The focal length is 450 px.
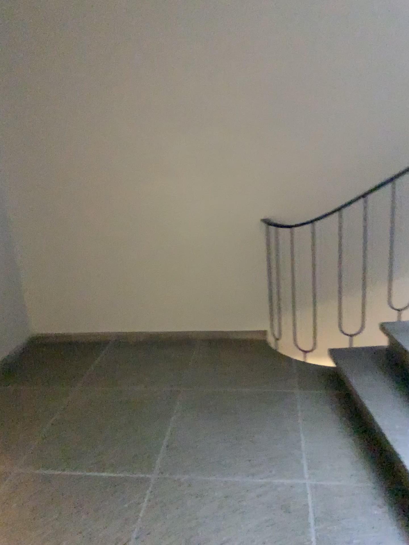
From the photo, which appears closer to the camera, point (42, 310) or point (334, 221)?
point (334, 221)

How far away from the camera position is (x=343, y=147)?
288 cm

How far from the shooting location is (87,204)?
322 cm

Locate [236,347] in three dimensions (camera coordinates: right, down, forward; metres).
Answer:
(0.24, 0.58, 3.24)

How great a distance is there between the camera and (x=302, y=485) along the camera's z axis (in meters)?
1.89

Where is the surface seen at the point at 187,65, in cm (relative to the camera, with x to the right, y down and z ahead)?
(-10, -128, 288)

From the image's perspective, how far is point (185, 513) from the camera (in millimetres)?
1802

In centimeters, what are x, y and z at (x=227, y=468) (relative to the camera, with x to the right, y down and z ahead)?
(11, 91, 203)

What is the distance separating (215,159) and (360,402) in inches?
68.6

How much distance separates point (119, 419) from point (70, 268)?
1.34 m

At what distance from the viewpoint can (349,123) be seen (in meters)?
2.84

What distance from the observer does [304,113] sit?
2.86m

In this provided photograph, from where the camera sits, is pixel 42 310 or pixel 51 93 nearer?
pixel 51 93

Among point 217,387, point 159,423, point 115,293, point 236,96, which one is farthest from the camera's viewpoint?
point 115,293

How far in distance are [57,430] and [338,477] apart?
4.71 feet

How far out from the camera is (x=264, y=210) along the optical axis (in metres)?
3.07

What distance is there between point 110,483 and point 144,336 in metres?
1.49

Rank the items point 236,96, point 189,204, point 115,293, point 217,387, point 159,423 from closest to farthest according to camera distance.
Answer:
point 159,423, point 217,387, point 236,96, point 189,204, point 115,293

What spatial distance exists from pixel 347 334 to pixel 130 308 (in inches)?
62.5

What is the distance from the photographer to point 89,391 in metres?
2.75

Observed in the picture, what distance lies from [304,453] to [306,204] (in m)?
1.60

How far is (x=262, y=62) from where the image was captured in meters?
2.81
